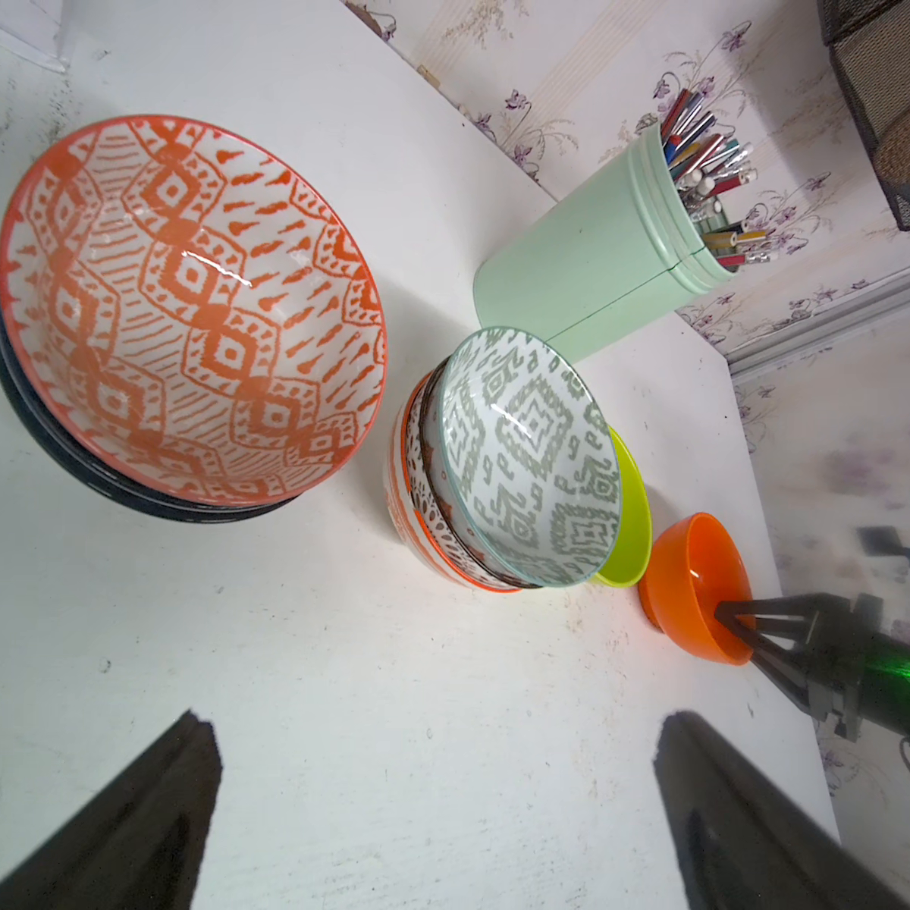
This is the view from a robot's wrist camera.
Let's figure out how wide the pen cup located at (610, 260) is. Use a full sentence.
To fit around the pen cup located at (610, 260), the fingers should spread 9.5 cm.
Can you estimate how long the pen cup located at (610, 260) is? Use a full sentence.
Tip to tip, the pen cup located at (610, 260) measures about 15.3 cm.
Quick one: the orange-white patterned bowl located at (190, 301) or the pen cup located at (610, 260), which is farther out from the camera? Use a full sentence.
Comparing how far the pen cup located at (610, 260) and the orange-white patterned bowl located at (190, 301) are from the camera, the farther is the pen cup.
